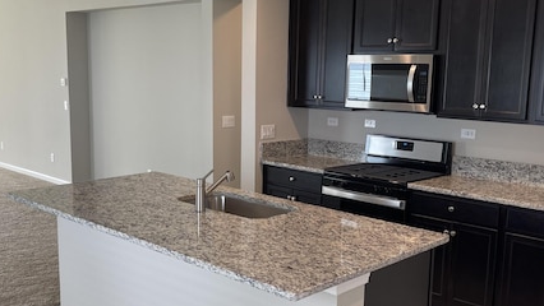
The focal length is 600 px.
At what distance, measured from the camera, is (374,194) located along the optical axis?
4241mm

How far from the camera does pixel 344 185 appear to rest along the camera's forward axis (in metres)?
4.42

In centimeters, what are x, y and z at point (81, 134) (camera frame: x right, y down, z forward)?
(-255, -25, 798)

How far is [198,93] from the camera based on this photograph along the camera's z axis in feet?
20.6

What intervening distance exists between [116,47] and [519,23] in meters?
5.05

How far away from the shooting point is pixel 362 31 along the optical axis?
4633mm

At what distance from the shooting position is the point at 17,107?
9025 millimetres

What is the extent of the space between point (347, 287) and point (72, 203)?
1739 mm

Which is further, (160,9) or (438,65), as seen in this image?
(160,9)

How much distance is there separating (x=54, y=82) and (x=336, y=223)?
630 centimetres

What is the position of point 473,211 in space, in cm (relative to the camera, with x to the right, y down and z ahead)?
(128, 37, 379)

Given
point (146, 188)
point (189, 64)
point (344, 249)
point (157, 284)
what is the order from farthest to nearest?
point (189, 64) → point (146, 188) → point (157, 284) → point (344, 249)

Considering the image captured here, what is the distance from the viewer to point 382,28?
4497mm

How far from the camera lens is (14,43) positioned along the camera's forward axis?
349 inches

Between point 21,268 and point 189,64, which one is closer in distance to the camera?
point 21,268

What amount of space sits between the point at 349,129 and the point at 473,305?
6.19 ft

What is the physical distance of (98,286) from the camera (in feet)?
11.4

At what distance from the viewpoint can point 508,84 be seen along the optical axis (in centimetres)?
386

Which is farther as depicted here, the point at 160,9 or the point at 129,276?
the point at 160,9

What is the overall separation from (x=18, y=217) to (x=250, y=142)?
3.11 metres

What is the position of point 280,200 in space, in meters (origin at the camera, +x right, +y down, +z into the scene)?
(0.05, 0.27, 3.33)

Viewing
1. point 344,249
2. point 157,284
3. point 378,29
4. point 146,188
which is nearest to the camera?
point 344,249

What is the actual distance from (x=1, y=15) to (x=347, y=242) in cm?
822
